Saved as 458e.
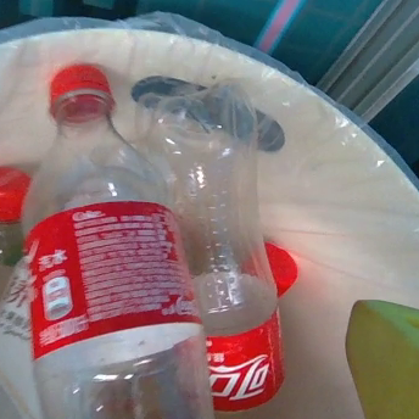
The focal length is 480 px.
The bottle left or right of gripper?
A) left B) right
A) left
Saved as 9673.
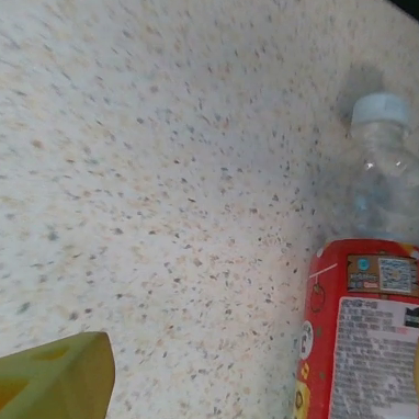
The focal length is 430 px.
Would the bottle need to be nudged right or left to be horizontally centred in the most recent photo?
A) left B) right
A) left
